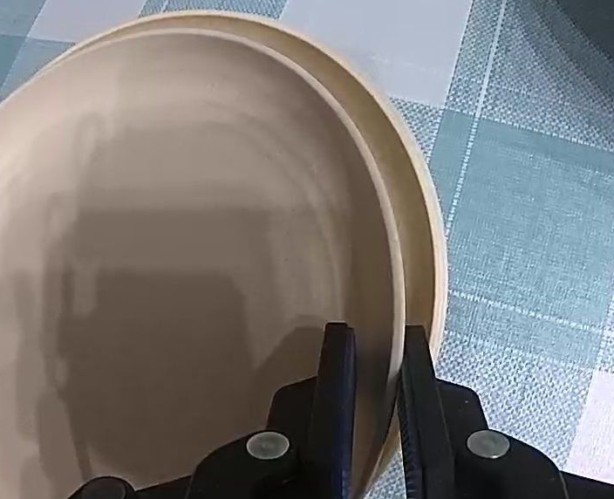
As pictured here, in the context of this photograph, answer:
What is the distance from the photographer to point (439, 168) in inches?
7.12

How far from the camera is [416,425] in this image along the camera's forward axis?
0.09 meters

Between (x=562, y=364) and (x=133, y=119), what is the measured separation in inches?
6.68

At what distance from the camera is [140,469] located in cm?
16.1

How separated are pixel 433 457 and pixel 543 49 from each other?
16.3cm

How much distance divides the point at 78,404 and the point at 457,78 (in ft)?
0.60

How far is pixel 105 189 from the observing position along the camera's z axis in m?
0.19

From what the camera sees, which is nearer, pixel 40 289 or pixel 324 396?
pixel 324 396

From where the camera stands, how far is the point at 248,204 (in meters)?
0.17

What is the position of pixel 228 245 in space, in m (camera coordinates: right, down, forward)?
(-0.025, -0.001, 0.169)

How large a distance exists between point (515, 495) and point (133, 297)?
0.477 feet

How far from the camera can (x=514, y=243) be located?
0.556ft

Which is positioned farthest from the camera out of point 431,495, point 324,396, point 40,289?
point 40,289

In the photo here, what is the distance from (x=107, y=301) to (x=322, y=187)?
89 millimetres

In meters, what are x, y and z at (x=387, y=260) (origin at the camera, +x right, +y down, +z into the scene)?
(0.021, 0.003, 0.138)

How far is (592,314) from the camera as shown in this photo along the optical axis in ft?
0.52

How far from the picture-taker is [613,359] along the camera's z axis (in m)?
0.15

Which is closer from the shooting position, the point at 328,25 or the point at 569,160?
the point at 569,160

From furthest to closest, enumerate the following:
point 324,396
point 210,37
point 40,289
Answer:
point 40,289
point 210,37
point 324,396

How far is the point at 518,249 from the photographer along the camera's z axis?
6.65 inches

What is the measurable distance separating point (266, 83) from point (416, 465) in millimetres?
123

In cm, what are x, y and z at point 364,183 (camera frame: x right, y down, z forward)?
(1.6, -1.8, 14.5)
